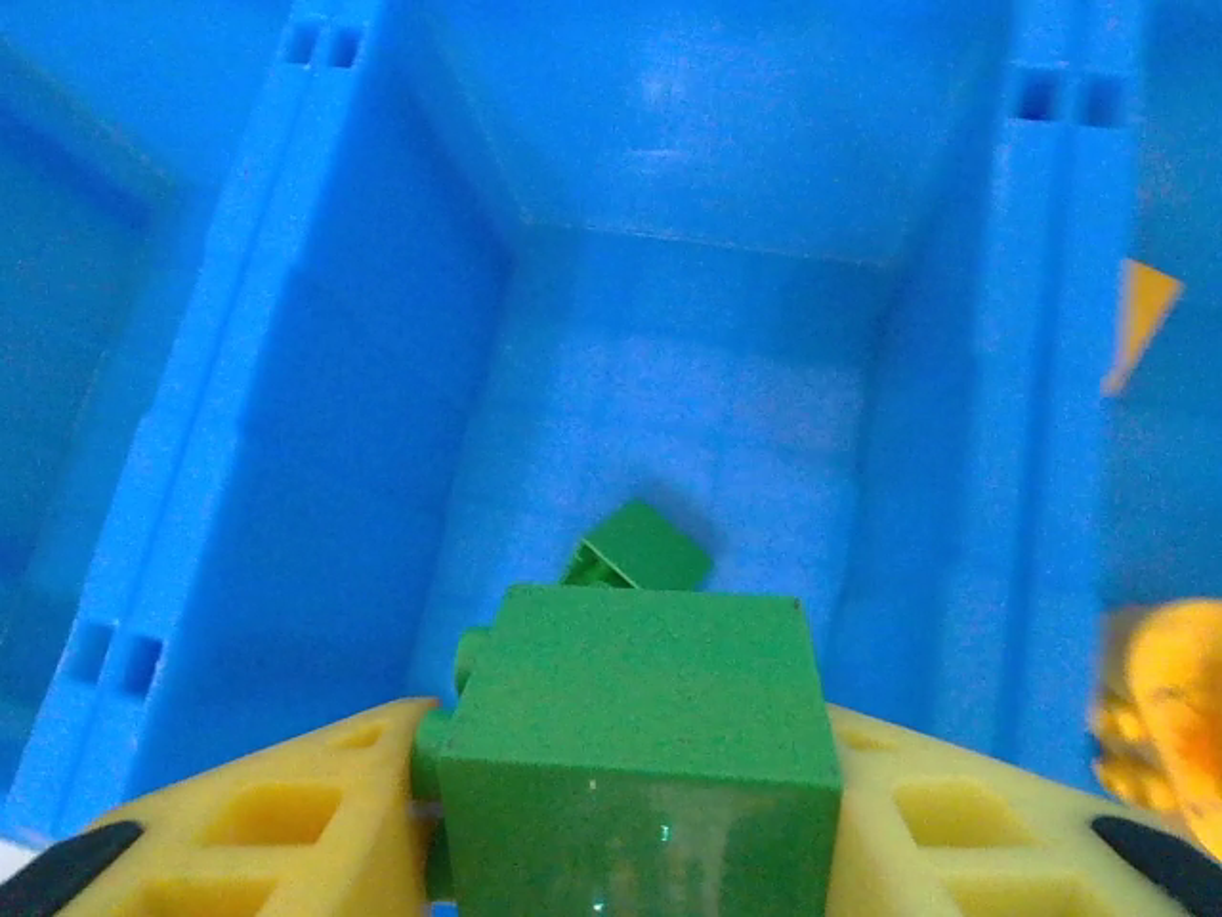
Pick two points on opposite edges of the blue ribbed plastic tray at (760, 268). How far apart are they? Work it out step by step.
Real size ≈ 17.5 cm
Edges: (140, 421), (1102, 421)
Apparent size = 1102 - 140 = 962 px
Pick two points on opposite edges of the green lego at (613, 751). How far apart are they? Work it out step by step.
Real size ≈ 4.2 cm
Edges: (417, 751), (833, 751)
Apparent size = 833 - 417 = 416 px
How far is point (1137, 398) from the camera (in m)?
0.22
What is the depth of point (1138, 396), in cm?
22.3
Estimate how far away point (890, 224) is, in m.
0.21
